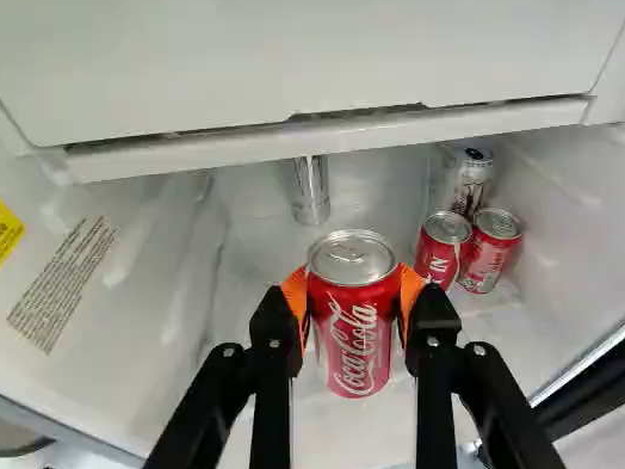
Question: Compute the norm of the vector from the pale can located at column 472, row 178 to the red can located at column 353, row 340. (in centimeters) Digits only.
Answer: 26.2

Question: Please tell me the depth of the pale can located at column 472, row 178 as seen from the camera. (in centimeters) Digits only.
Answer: 31.3

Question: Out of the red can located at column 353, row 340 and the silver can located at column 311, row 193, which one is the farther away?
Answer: silver can

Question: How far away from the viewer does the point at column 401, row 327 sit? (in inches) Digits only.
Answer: 6.0

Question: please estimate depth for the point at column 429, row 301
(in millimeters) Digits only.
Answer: 132

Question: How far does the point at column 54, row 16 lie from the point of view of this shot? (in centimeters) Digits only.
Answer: 11.6

